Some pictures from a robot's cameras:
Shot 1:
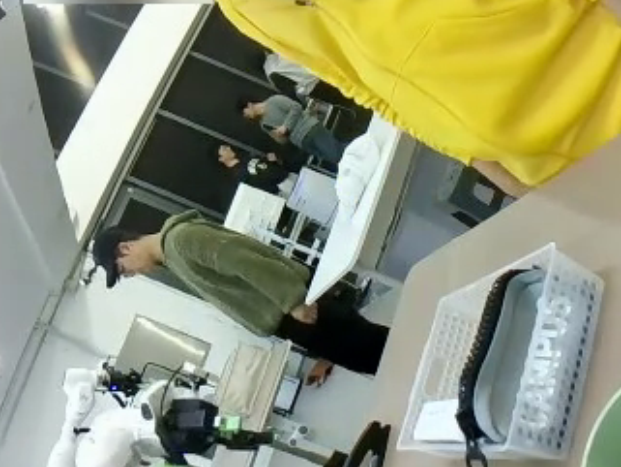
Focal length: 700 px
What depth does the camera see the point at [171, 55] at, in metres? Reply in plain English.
Roughly 6.01 m.
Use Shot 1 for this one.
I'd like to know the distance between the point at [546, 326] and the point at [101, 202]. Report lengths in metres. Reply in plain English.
I get 5.34 m.
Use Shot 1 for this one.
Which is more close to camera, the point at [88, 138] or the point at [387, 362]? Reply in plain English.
The point at [387, 362], by the look of it.
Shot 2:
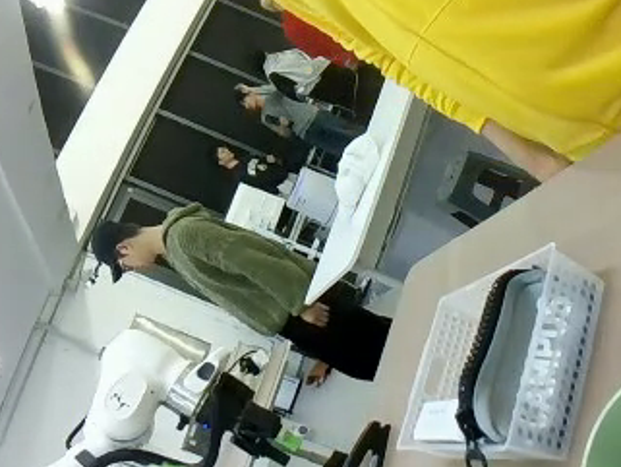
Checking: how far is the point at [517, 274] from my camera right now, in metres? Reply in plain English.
Maybe 0.69 m.
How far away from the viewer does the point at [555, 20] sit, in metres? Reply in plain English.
It's roughly 0.73 m from the lens.
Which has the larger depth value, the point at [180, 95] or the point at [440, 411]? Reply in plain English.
the point at [180, 95]
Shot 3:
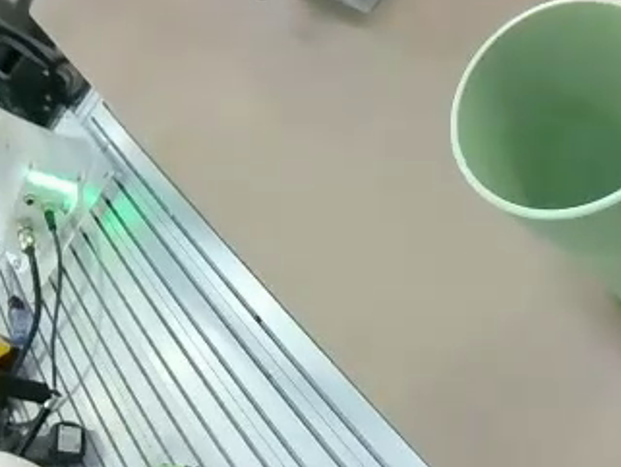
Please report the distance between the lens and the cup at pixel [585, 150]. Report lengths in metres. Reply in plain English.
Depth: 0.31 m.
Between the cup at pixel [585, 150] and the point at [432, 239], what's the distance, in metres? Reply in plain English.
About 0.14 m apart.
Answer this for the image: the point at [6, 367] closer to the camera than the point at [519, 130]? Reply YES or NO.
NO
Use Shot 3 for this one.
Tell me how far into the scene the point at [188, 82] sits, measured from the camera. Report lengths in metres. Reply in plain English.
Maybe 0.66 m.
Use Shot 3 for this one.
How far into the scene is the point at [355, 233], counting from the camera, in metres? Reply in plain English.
Estimated at 0.47 m.
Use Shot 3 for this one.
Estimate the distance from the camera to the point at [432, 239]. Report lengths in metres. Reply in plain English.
0.43 m from the camera.
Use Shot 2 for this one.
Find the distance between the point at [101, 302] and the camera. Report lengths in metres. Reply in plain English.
Looks like 5.59 m.
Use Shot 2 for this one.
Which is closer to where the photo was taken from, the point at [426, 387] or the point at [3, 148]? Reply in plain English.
Closer: the point at [426, 387]
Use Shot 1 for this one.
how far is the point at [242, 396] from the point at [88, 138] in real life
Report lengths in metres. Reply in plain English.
The distance is about 3.77 m.
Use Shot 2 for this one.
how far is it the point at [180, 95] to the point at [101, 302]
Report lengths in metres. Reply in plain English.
1.94 m
